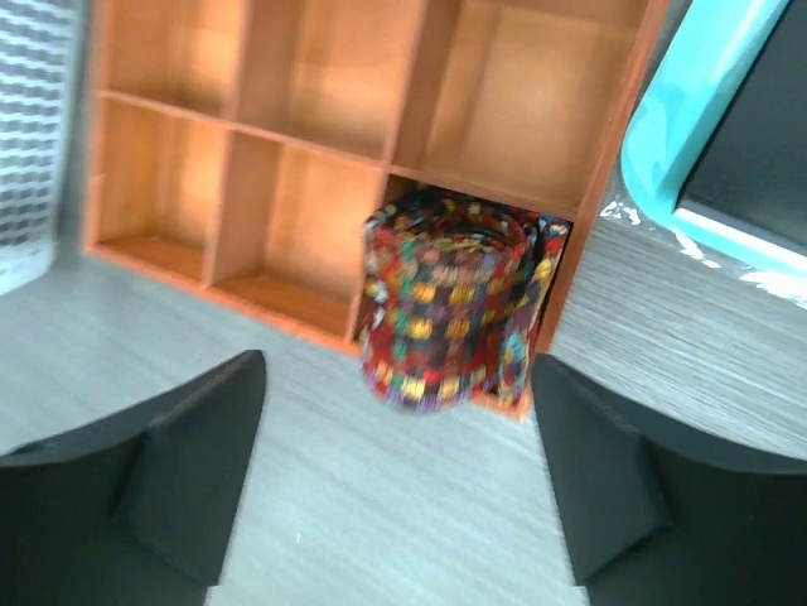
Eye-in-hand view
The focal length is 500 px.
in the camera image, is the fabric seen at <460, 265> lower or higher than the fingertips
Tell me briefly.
The fabric seen at <460, 265> is higher in the camera image.
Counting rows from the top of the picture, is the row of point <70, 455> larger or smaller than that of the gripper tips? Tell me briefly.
The row number is larger for point <70, 455>.
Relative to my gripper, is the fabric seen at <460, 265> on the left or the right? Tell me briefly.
My answer: right.
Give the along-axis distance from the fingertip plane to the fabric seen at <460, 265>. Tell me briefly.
30 mm in the pointing direction.
